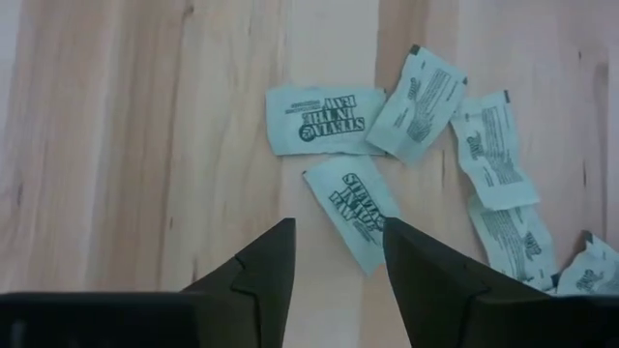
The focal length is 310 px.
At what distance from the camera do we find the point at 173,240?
0.15 meters

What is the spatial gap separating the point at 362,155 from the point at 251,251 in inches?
3.65

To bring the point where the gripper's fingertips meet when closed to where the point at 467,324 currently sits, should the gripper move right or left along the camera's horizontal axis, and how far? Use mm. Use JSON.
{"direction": "right", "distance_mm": 19}

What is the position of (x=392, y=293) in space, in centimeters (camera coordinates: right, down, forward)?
(4.0, 5.8, 15.5)

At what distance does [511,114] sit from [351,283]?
0.396 feet

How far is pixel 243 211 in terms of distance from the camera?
15.2 centimetres

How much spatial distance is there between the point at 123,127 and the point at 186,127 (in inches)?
1.17

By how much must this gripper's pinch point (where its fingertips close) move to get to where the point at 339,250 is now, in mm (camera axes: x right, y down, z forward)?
(4, 19, 46)

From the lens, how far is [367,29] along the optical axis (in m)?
0.16

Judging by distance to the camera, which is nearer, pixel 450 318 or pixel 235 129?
pixel 450 318

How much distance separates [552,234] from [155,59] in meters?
0.22

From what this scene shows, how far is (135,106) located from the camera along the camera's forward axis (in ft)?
0.50

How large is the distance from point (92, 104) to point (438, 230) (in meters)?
0.18

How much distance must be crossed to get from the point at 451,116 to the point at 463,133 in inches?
0.46

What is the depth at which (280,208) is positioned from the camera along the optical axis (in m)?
0.15

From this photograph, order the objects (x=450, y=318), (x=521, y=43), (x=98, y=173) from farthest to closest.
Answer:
(x=521, y=43), (x=98, y=173), (x=450, y=318)

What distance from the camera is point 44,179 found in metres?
0.15

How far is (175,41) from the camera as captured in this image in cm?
15.5

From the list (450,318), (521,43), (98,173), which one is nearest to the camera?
(450,318)

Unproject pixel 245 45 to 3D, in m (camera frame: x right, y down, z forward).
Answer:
(-0.033, -0.065, 0.157)

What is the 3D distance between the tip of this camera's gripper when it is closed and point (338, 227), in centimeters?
4.2

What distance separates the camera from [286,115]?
15.4 cm

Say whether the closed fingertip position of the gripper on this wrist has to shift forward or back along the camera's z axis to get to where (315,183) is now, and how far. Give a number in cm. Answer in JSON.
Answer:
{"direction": "forward", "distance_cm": 4.3}

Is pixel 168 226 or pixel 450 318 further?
pixel 168 226

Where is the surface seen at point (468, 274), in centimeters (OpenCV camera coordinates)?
(3.4, 2.1, 6.7)

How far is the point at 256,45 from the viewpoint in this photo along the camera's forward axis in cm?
15.8

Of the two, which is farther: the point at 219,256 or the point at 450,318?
the point at 219,256
